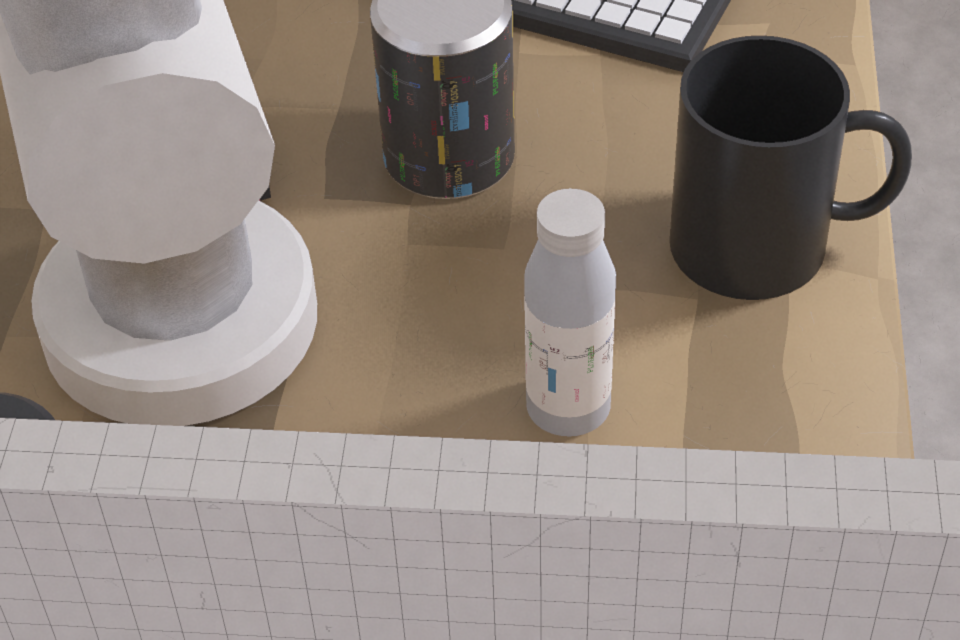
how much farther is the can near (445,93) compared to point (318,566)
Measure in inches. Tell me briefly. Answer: About 20.6 inches.
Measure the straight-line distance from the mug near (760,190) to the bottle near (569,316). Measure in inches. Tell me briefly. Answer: Close to 5.2 inches.
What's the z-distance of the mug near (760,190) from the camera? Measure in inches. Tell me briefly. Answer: Somewhere near 35.4 inches.
